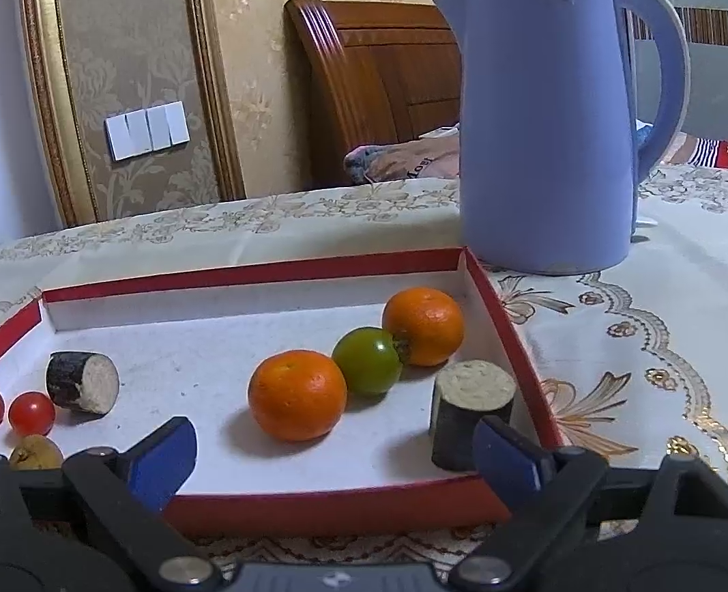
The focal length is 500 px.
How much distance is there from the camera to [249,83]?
112.6 centimetres

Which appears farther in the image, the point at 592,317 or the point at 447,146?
the point at 447,146

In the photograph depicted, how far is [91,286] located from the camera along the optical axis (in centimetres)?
33.9

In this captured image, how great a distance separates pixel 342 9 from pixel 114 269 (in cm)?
106.5

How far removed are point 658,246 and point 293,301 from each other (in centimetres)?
31.4

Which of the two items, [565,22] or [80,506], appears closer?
[80,506]

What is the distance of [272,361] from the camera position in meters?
0.228

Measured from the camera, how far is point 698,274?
337 mm

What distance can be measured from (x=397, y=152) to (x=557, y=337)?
0.954m

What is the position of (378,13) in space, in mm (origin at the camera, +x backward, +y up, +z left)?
(-1284, 797, -50)

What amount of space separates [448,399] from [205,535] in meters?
0.110

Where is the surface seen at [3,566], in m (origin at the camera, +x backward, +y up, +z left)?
(-0.046, -0.035, 0.045)

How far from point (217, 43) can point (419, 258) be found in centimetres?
92.3

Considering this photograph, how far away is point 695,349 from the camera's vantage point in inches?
10.05

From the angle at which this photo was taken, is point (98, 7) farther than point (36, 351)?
Yes

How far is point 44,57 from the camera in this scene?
2.428 ft

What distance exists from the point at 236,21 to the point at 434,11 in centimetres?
69.3

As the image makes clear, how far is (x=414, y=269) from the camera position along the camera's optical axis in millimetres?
332

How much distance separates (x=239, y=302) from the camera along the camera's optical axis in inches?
13.37

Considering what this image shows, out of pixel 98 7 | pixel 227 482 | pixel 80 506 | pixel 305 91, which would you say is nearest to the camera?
pixel 80 506

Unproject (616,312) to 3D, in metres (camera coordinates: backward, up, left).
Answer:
(-0.302, -0.010, -0.164)

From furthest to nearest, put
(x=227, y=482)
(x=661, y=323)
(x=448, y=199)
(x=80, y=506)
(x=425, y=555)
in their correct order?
(x=448, y=199) > (x=661, y=323) > (x=227, y=482) > (x=425, y=555) > (x=80, y=506)

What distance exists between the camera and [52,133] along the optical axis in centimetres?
80.3
